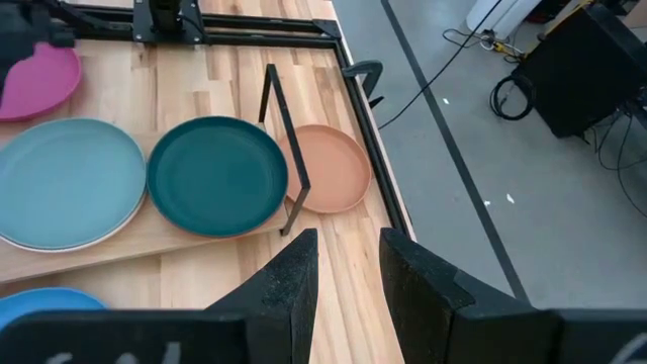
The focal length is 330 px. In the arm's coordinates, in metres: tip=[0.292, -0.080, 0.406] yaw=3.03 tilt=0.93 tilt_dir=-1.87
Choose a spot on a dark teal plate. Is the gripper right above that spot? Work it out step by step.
Dark teal plate: pixel (216, 163)
Where the gripper would land: (257, 347)
Gap right in the picture ≈ -0.090 m
Gap up in the picture ≈ 0.235 m
Picture right, in the arm's axes = (cos(yaw), sin(yaw)) = (cos(3.03), sin(3.03)) = (-0.994, 0.111)
Picture up, in the arm's axes = (-sin(yaw), cos(yaw)) = (-0.111, -0.994)
Move = gap right · picture right + gap up · picture up = -0.090 · (-0.994, 0.111) + 0.235 · (-0.111, -0.994) = (0.063, -0.244) m
Goal = tip + move = (0.292, -0.080) + (0.063, -0.244) = (0.355, -0.324) m
Distance to move = √(0.063² + (-0.244)²) = 0.252 m
Lined up (within 0.02 m)? 0.252 ≥ 0.02, so no
